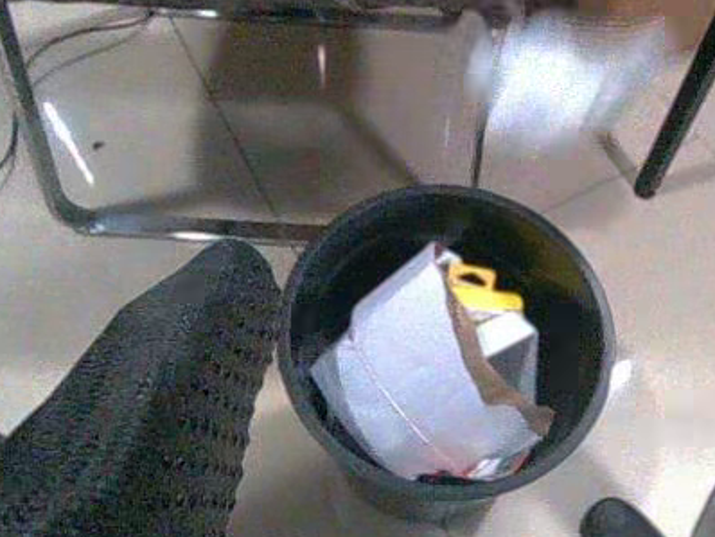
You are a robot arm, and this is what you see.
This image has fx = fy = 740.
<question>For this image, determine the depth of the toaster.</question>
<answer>No toaster in view, so I can't say.</answer>
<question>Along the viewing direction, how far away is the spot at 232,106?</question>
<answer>I'd say 96.1 cm.</answer>
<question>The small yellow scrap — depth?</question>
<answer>The camera is 63.3 cm from the small yellow scrap.</answer>
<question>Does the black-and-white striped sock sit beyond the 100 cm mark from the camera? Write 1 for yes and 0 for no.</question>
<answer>I can't answer that: there isn't a black-and-white striped sock in the photo.</answer>
